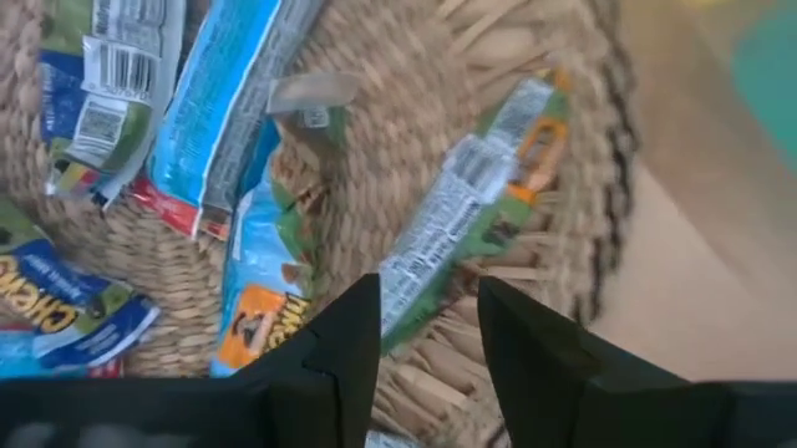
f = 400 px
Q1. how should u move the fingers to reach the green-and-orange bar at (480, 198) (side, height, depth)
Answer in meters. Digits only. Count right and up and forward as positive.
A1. 0.020, 0.011, 0.051

